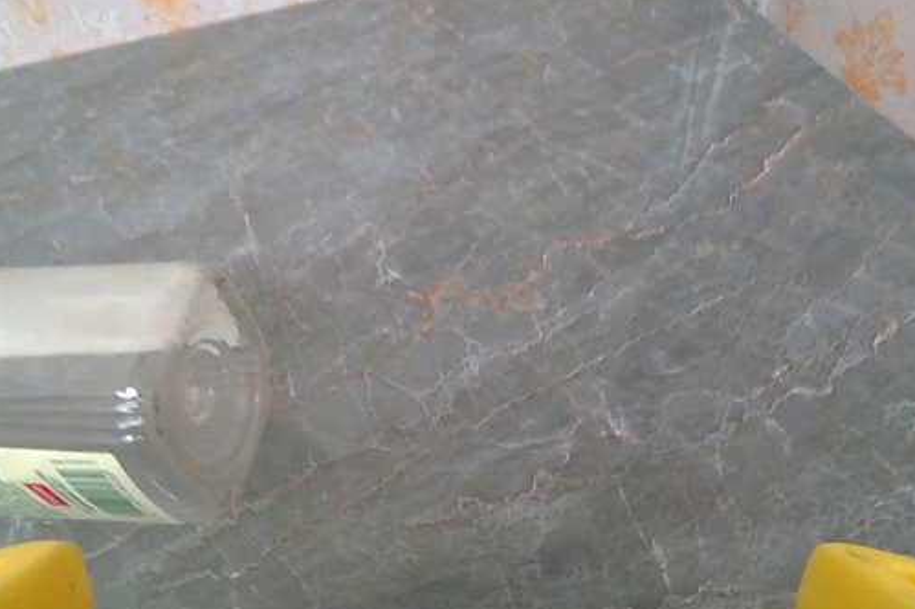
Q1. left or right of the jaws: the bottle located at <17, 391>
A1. My answer: left.

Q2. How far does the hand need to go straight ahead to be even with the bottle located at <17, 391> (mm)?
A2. That'd be 73 mm.

